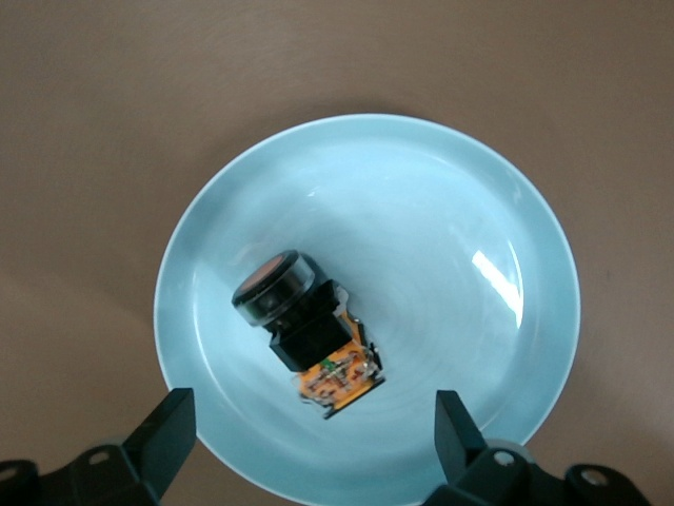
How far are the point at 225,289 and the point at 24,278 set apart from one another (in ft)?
0.316

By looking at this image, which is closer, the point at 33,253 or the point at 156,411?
the point at 156,411

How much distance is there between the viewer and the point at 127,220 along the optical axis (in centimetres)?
18.5

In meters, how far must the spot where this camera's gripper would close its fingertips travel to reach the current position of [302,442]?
0.055

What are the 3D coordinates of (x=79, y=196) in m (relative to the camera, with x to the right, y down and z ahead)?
(-0.117, -0.027, 0.182)

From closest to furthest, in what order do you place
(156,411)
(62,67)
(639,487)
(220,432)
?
(156,411)
(62,67)
(220,432)
(639,487)

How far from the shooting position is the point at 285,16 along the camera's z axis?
0.165m

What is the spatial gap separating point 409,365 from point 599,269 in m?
0.102

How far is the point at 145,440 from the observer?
0.379 feet

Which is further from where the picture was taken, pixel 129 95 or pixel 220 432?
pixel 220 432

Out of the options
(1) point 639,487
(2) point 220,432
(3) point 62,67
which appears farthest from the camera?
(1) point 639,487

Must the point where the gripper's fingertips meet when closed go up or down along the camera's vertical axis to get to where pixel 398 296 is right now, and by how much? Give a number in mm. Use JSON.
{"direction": "up", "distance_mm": 44}

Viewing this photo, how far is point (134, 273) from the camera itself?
191mm

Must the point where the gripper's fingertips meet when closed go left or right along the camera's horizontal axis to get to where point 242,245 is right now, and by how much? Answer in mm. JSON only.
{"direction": "left", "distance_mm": 33}

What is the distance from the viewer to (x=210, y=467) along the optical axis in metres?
0.218

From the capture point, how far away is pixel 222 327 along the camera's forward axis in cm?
19.3

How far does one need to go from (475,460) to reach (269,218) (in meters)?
0.122

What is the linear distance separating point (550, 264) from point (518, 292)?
20 mm

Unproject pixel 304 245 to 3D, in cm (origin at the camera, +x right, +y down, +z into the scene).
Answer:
(-1.6, -0.6, 18.6)

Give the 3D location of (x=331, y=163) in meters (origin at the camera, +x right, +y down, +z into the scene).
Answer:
(-0.004, -0.039, 0.172)

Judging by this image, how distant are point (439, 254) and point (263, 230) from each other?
0.263 feet

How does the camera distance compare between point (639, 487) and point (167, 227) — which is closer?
point (167, 227)

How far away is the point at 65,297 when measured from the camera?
19.4 cm

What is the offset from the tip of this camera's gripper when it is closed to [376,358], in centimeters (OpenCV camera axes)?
(2.6, -1.8, 1.5)

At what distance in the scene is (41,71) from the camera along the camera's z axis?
0.169m

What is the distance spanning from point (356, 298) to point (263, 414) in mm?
76

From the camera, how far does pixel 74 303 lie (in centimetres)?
19.4
